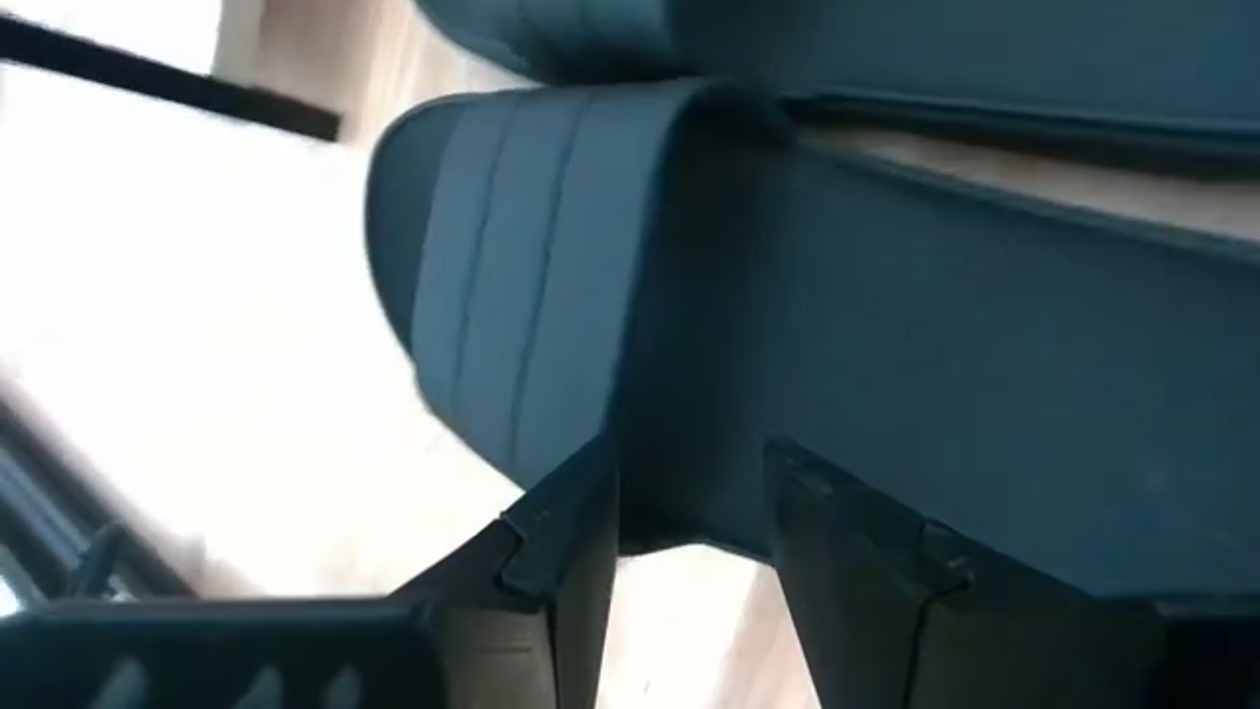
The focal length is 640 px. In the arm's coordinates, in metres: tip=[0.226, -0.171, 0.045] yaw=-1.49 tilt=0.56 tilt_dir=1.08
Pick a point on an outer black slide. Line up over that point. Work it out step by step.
Outer black slide: at (827, 337)
Going straight down, the gripper lands at: (746, 443)
Gap right in the picture: about 0.017 m
Gap up in the picture: about 0.022 m
Picture right, in the arm's axes = (cos(yaw), sin(yaw)) = (cos(-1.49), sin(-1.49)) = (0.081, -0.997)
Picture up, in the arm's axes = (-sin(yaw), cos(yaw)) = (0.997, 0.081)
Move = gap right * picture right + gap up * picture up = 0.017 * (0.081, -0.997) + 0.022 * (0.997, 0.081) = (0.023, -0.015) m
New position = tip + move = (0.226, -0.171) + (0.023, -0.015) = (0.249, -0.186) m
Length of the move = sqrt(0.023^2 + (-0.015)^2) = 0.027 m
Lined up already (within 0.02 m)? 0.027 >= 0.02, so no
